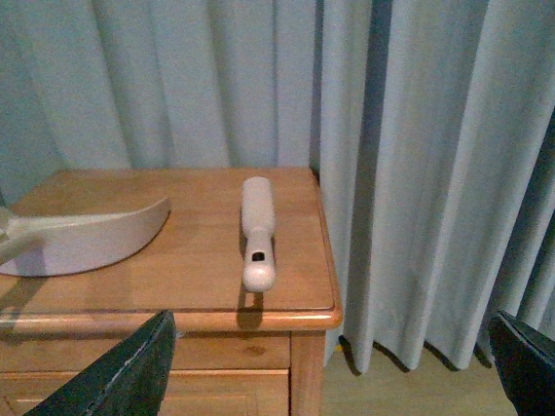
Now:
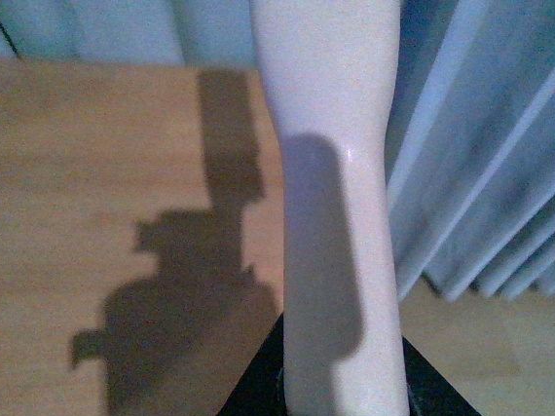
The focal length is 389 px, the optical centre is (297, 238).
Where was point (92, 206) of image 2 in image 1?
[173, 226]
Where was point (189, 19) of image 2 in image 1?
[235, 138]
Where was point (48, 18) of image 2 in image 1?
[155, 144]
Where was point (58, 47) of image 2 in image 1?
[157, 161]
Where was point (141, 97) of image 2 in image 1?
[204, 182]
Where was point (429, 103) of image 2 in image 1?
[385, 167]
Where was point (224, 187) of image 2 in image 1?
hidden
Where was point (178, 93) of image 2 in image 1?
[227, 178]
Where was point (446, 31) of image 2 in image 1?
[382, 121]
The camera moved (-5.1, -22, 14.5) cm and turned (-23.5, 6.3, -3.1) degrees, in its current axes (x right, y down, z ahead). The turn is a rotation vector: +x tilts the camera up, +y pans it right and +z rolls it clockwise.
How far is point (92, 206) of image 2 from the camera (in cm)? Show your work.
Same point in image 1: (173, 226)
Lens distortion: small
With the camera's turn undone = (173, 226) rotated by (23.5, -6.3, 3.1) degrees = (112, 40)
Parallax in y = 40 - 206 = -166 px
Pixels from centre = 40 - 238 = -198 px
Depth = (focal length * move down - pixels from centre * move ahead) / parallax = (389 * (-22) - (-198) * 14.5) / (-166) = (-8558 - (-2871)) / (-166) = -5687 / (-166) = 34.3 cm
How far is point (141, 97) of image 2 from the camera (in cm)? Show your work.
Same point in image 1: (204, 182)
Lens distortion: small
With the camera's turn undone = (204, 182) rotated by (23.5, -6.3, 3.1) degrees = (145, -16)
Parallax in y = -16 - 97 = -113 px
Pixels from centre = -16 - 238 = -254 px
Depth = (focal length * move down - pixels from centre * move ahead) / parallax = (389 * (-22) - (-254) * 14.5) / (-113) = (-8558 - (-3683)) / (-113) = -4875 / (-113) = 43.1 cm
